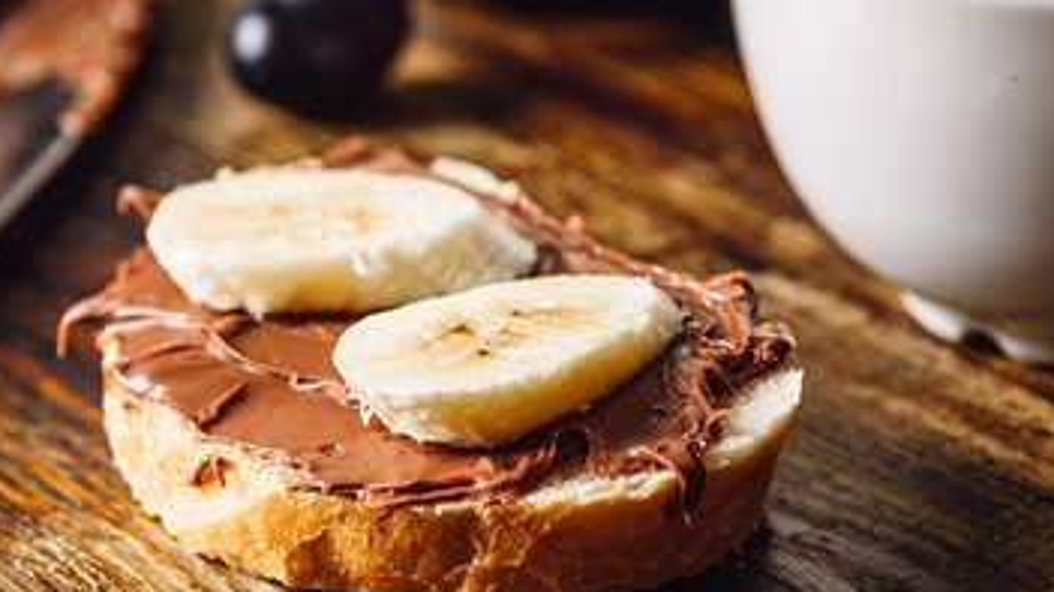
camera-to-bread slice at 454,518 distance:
0.339 metres
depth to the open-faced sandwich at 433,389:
0.337 metres
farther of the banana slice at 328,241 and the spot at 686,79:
the spot at 686,79
